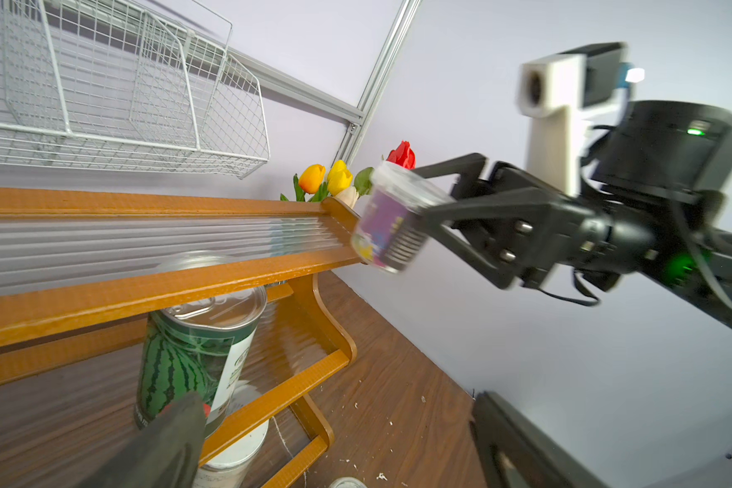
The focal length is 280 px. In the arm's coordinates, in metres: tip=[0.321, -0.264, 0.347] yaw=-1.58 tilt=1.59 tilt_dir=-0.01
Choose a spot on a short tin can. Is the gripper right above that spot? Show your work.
Short tin can: at (199, 336)
Going straight down, the gripper lands at: (294, 472)
Gap right in the image ≈ -0.063 m
Gap up in the image ≈ 0.068 m
Image right, in the arm's axes = (cos(yaw), sin(yaw)) = (cos(-1.58), sin(-1.58)) = (-0.009, -1.000)
Image up, in the arm's axes = (-sin(yaw), cos(yaw)) = (1.000, -0.009)
Move = gap right × image right + gap up × image up = -0.063 × (-0.009, -1.000) + 0.068 × (1.000, -0.009) = (0.069, 0.062) m
New position = tip + move = (0.321, -0.264) + (0.069, 0.062) = (0.390, -0.202) m
Length of the move = √(0.069² + 0.062²) = 0.093 m
Lined up (within 0.02 m)? 0.093 ≥ 0.02, so no
